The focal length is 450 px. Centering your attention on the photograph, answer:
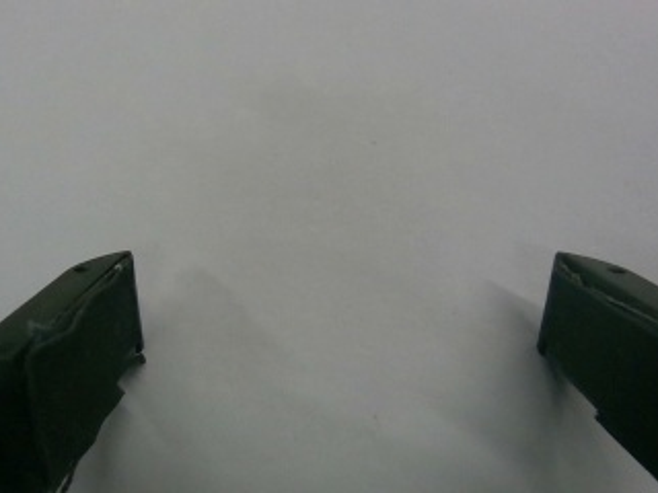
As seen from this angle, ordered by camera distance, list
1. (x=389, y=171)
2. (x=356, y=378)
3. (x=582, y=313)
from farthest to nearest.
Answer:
(x=389, y=171), (x=356, y=378), (x=582, y=313)

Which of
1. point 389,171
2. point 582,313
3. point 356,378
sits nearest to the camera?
point 582,313

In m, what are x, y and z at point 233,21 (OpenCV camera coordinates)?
(-0.033, -0.077, 0.150)

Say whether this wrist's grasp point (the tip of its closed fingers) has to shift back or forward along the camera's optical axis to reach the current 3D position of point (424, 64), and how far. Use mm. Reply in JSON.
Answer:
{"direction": "forward", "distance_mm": 30}

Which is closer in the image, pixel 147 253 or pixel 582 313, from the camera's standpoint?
pixel 582 313

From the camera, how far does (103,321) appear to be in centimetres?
7.0

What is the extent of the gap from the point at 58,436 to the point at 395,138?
0.348 ft

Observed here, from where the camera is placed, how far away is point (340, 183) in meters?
0.121

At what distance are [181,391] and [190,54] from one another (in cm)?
10.6

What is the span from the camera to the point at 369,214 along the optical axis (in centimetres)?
11.7

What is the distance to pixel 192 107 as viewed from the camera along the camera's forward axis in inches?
5.16

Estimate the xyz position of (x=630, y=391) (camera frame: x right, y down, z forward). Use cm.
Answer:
(4.5, 2.2, 7.0)

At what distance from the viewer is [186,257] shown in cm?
11.0

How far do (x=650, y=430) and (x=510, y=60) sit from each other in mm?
117

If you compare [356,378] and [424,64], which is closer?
[356,378]

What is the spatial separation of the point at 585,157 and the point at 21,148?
160 millimetres

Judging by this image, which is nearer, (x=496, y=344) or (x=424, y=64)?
(x=496, y=344)

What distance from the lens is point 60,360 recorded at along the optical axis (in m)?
0.059

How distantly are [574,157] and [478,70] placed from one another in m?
0.040

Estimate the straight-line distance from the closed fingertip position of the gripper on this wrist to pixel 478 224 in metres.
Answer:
0.039

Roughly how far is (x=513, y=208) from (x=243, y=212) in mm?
71

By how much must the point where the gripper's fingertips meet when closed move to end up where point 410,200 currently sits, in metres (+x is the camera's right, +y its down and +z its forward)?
(0.019, -0.019, 0.007)

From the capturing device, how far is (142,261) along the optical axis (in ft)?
0.356

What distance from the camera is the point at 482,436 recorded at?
3.78 inches

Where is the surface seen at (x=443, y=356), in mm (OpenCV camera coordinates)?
(26, 25, 103)

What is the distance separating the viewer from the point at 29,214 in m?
0.113

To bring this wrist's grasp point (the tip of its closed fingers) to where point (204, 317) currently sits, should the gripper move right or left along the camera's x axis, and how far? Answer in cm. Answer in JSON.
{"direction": "left", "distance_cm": 3.1}
